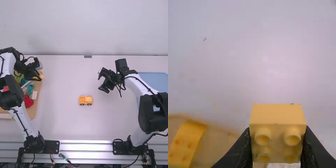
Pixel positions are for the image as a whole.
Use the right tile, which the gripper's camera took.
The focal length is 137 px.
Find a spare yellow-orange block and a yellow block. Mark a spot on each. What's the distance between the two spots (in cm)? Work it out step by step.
Spare yellow-orange block: at (184, 145), depth ≈ 18.3 cm
Yellow block: at (277, 113), depth ≈ 8.8 cm
Difference across the image ≈ 13.7 cm
Depth difference = 18.3 - 8.8 = 9.5 cm
Total distance = √(difference across the image² + depth difference²) = √(13.7² + 9.5²) = 16.7 cm
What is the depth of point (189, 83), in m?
0.211
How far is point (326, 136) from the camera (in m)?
0.246
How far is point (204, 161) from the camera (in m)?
0.202
